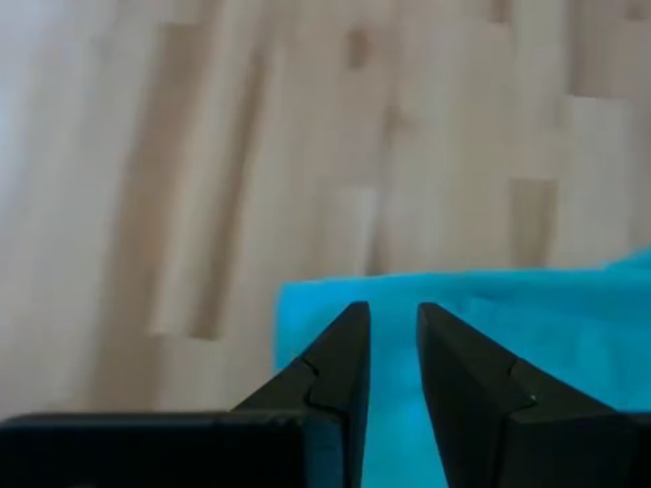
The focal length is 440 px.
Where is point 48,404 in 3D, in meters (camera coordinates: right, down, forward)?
(-0.174, 0.101, 0.287)

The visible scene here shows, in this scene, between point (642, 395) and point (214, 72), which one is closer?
point (642, 395)

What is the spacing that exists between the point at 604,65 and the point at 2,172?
0.446 m

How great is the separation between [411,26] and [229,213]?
0.648ft

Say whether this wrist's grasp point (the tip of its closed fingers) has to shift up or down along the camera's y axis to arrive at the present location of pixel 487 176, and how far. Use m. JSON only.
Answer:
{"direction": "up", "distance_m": 0.067}

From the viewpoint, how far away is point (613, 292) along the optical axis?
0.256m

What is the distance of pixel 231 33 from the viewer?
34.2cm

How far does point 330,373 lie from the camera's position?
6.8cm

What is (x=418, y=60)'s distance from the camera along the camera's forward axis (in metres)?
0.325

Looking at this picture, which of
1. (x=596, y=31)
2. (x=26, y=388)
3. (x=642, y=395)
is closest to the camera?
(x=642, y=395)

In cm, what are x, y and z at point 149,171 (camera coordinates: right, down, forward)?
(-12.3, -5.1, 32.0)

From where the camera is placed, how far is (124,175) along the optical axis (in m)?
0.321

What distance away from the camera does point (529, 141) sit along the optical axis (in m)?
0.303

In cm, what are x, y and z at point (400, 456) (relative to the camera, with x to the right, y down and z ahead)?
(4.5, 12.7, 25.7)

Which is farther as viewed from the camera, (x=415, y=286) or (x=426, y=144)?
(x=426, y=144)

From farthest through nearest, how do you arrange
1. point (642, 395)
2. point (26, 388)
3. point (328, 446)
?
point (26, 388), point (642, 395), point (328, 446)

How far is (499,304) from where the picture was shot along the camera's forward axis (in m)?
0.255

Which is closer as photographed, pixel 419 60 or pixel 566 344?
pixel 566 344

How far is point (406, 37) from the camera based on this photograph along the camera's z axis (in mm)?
330

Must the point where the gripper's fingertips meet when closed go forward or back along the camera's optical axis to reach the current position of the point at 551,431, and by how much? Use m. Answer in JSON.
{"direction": "back", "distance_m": 0.062}

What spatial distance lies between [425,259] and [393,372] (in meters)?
0.077

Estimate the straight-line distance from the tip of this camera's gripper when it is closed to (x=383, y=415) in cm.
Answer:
17.5

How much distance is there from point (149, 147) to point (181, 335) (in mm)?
137

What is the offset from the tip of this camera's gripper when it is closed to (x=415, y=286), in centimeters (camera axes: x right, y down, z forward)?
(3.6, 0.6, 15.3)

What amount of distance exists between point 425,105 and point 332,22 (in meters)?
0.098

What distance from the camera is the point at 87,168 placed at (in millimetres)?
324

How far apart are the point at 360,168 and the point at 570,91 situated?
0.548 ft
